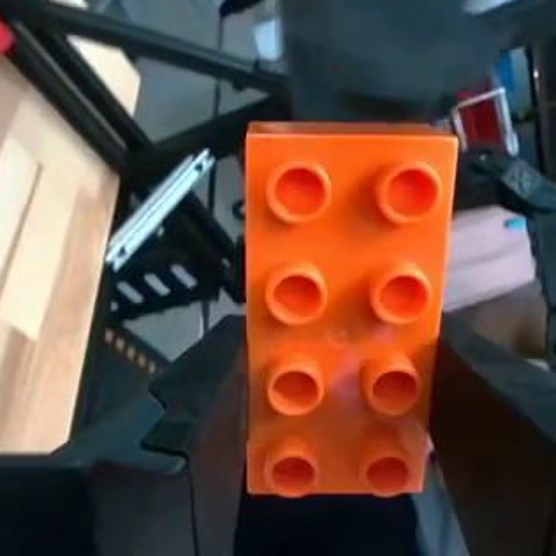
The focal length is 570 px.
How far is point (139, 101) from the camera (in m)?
0.718
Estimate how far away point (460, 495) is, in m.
0.084
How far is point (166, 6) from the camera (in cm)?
245.2
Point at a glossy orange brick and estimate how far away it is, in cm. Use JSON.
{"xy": [351, 305], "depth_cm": 9.7}
